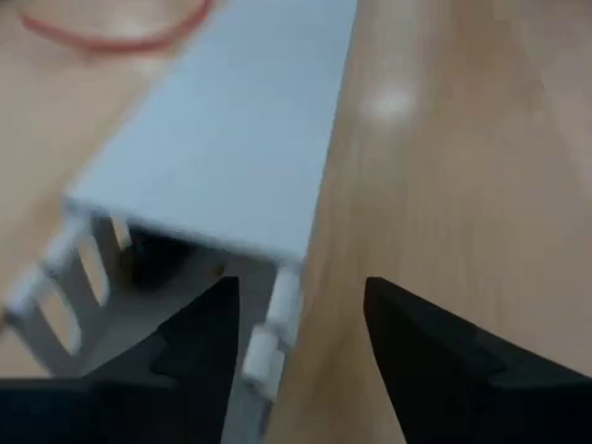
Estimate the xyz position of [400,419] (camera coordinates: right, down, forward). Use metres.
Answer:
(0.022, 0.043, 0.087)

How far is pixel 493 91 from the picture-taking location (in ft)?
0.81

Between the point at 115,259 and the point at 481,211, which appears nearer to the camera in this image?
the point at 115,259

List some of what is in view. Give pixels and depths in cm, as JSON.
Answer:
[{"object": "channel", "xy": [225, 148], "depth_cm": 9.3}]

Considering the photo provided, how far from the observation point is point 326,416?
105 mm

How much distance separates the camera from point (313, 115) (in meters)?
0.11

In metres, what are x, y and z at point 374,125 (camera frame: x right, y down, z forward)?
(0.039, -0.048, 0.203)

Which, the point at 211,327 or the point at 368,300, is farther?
the point at 368,300

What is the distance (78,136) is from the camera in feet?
0.53

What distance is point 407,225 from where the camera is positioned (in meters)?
0.16

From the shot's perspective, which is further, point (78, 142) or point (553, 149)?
point (553, 149)

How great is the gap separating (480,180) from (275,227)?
5.40 inches

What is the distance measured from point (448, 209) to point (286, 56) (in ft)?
0.30

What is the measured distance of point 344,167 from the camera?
176 mm

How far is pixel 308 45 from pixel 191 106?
52 millimetres

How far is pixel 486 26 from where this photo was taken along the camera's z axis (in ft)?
1.04

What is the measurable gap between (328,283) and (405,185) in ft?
0.21

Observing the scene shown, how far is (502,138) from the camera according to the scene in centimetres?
21.2
